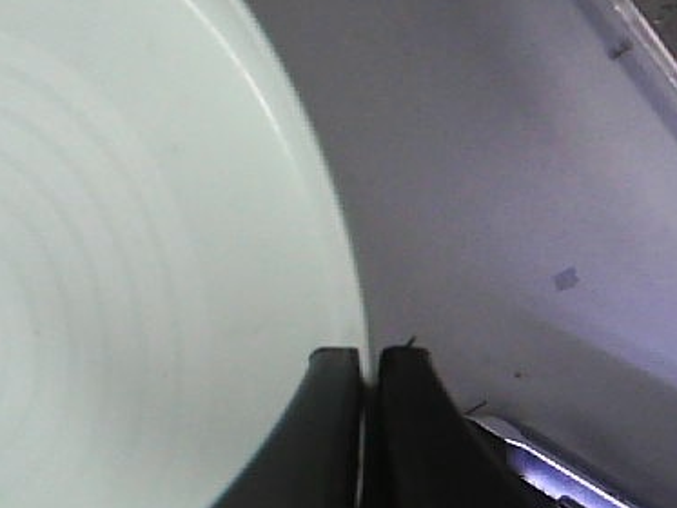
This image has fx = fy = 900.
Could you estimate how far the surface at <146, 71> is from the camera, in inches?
5.9 inches
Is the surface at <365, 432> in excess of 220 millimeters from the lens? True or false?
false
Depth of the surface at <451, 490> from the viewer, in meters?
0.083 meters
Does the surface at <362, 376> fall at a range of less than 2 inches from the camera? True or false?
false
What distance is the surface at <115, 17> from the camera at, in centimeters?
15.2 centimeters
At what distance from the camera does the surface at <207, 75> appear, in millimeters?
148 millimeters
